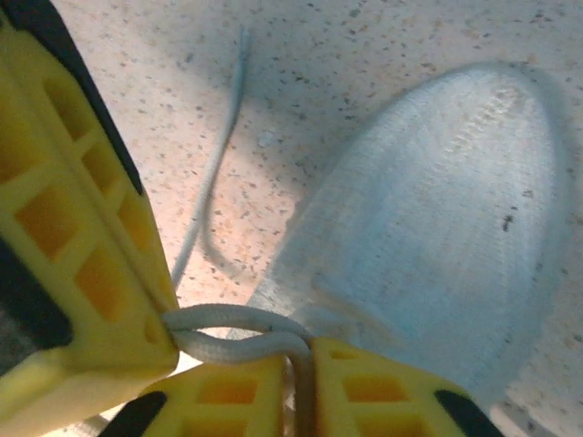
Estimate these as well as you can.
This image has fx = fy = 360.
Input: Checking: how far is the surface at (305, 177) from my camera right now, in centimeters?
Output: 15.9 cm.
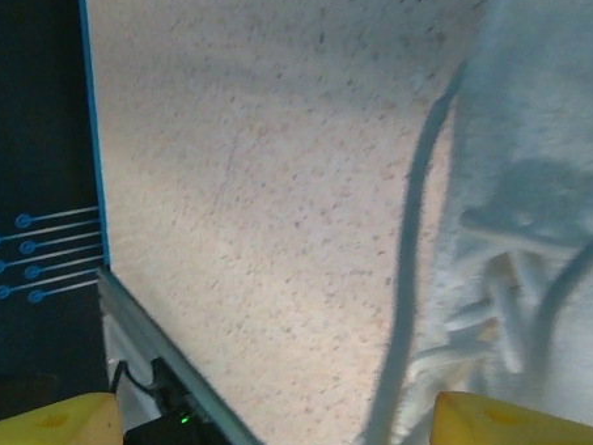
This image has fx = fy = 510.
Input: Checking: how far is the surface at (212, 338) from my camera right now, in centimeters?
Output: 43.4 cm.
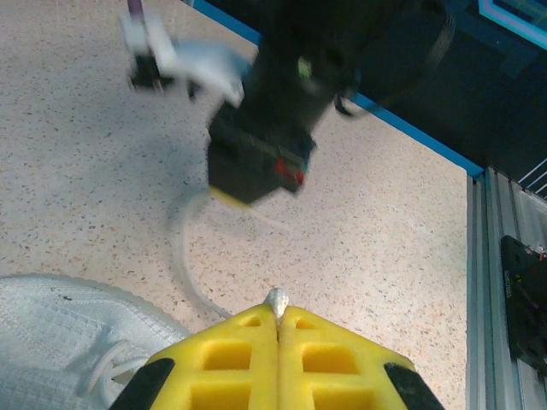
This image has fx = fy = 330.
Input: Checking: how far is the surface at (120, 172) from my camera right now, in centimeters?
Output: 31.5 cm.
